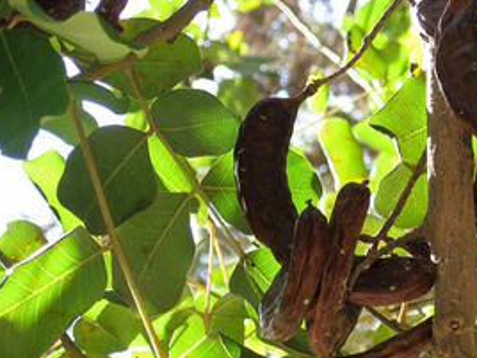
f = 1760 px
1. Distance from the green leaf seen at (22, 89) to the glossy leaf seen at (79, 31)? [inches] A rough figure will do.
2
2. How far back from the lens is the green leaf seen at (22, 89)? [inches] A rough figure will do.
34
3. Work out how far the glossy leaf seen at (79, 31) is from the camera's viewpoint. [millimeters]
819
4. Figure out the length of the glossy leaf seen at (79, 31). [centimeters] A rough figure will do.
7
